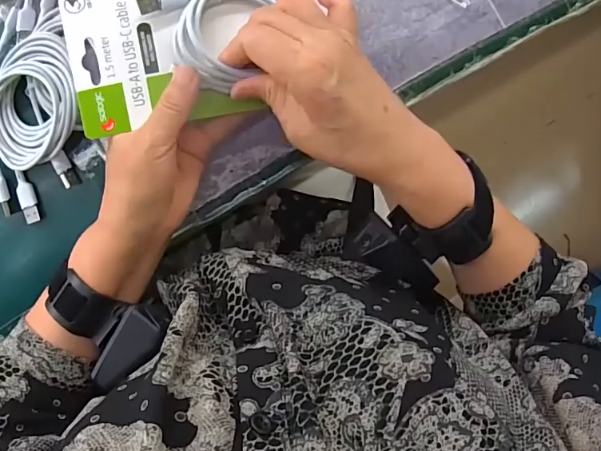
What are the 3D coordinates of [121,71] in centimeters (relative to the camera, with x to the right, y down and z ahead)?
(-10.7, -10.0, 28.5)

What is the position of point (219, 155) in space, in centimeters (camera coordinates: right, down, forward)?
(-6.0, -5.3, 36.7)

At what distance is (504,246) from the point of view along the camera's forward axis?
0.305 meters

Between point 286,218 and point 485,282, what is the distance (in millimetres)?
189

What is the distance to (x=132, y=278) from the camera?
0.322 metres

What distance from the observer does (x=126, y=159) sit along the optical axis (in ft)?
0.934

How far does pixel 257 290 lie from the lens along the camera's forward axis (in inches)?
12.09

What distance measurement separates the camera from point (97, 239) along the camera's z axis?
29.5 cm

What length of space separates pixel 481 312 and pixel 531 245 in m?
0.062

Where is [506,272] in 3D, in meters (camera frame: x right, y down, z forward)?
(0.141, 0.027, 0.311)

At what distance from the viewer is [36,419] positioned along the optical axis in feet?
0.946

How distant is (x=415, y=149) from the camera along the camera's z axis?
278 mm

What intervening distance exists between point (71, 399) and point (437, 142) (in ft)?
0.997

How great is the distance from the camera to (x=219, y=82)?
29.7cm

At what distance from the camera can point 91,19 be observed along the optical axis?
0.888ft
